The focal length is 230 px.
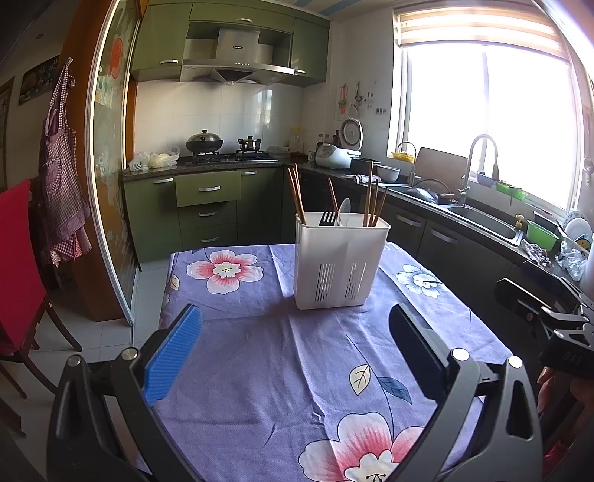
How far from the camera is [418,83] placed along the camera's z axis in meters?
1.217

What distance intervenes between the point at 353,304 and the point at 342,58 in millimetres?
2243

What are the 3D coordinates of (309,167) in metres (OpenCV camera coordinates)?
(0.110, -0.574, 1.642)

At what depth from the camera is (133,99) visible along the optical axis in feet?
4.221

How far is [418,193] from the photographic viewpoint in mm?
1062

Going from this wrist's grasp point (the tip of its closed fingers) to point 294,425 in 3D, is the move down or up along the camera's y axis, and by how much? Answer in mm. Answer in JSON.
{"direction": "down", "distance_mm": 171}

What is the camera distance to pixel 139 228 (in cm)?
142.3

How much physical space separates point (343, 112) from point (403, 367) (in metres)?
2.076

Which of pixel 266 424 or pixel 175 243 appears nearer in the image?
pixel 266 424

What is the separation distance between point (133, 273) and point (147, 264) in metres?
0.190

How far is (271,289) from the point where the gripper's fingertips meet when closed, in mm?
308

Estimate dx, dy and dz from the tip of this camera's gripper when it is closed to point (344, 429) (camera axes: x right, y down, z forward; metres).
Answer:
(0.057, 0.178, 0.062)

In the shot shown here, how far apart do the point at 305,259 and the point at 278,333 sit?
122 mm

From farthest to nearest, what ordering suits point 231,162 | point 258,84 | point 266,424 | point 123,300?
point 258,84
point 231,162
point 123,300
point 266,424

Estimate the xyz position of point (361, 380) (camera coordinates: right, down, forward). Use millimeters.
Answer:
(90, 184, 258)

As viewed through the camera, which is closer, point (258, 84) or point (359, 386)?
point (359, 386)

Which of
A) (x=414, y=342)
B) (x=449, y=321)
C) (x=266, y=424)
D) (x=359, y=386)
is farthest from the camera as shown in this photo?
(x=449, y=321)

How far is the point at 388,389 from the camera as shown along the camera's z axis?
24.0cm

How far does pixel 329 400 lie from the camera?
231 millimetres

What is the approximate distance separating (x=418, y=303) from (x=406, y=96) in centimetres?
169.4

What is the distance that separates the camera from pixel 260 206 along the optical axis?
186.4 centimetres

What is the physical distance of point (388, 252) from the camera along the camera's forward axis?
2.003 feet

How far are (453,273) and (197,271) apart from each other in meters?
0.871

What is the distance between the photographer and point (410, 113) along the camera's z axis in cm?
137.1

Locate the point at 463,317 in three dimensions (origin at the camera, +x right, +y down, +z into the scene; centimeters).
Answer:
(35.1, 15.3, 36.1)

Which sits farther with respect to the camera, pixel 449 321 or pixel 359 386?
pixel 449 321

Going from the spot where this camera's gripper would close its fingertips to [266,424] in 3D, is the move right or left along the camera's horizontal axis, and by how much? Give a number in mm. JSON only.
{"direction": "left", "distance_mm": 32}
